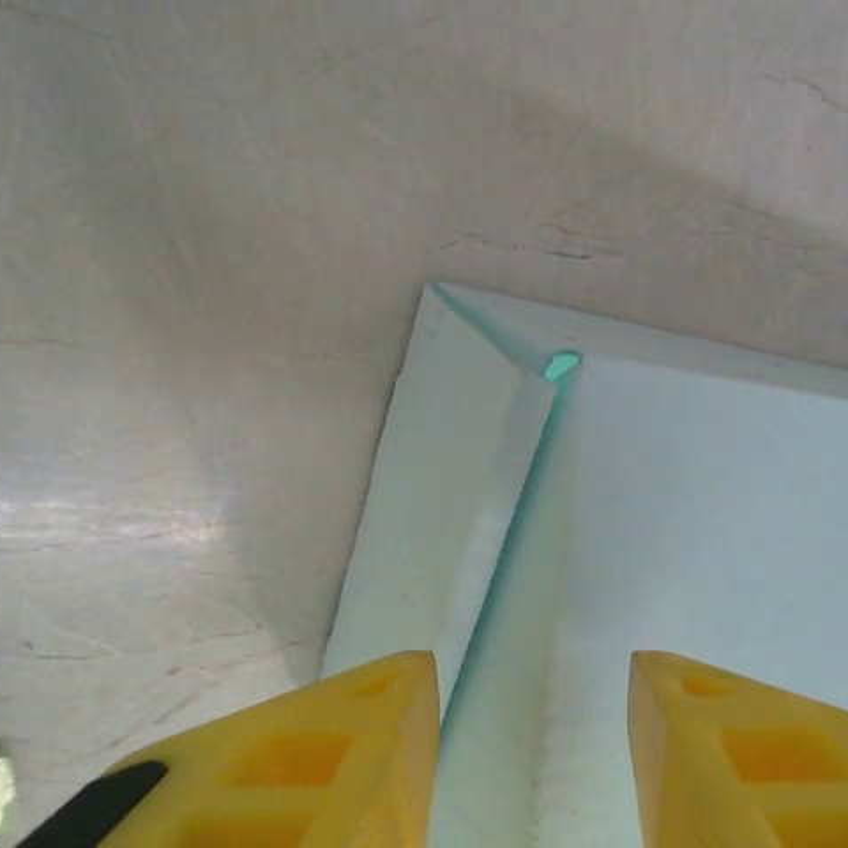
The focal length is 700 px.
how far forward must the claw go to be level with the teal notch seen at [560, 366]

Close to 0.9 inches.

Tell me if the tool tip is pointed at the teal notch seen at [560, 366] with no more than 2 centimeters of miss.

No.

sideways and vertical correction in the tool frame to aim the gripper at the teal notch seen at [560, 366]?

Go 0.1 inches right and 1.5 inches up.

